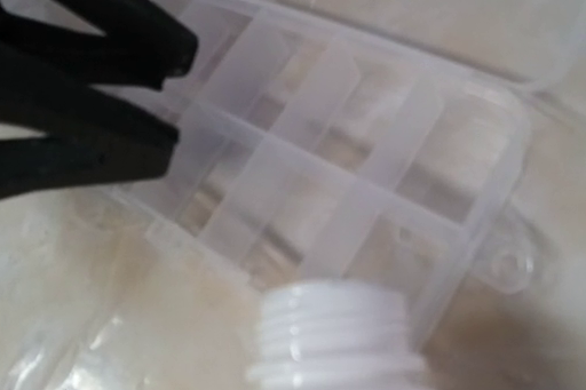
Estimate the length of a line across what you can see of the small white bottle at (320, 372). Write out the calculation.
True size ≈ 2.7 cm
Endpoints: (248, 372), (422, 372)
Apparent size = 422 - 248 = 174 px
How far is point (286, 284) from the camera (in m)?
0.138
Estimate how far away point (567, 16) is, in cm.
14.4
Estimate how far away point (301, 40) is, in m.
0.168
